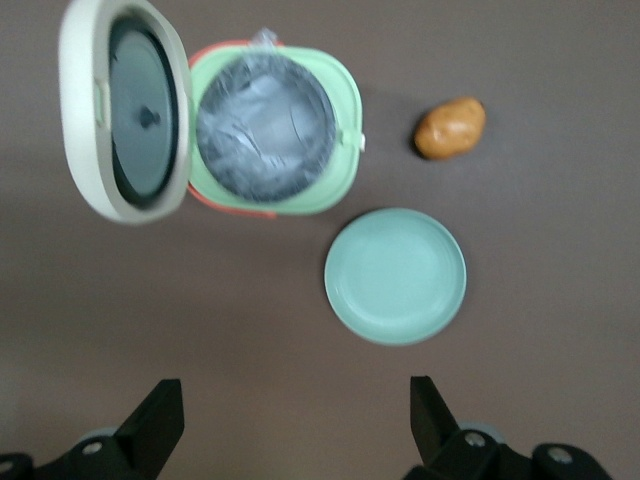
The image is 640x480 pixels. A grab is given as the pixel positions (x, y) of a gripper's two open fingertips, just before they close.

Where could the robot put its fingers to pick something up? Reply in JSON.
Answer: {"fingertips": [[436, 100], [461, 161]]}

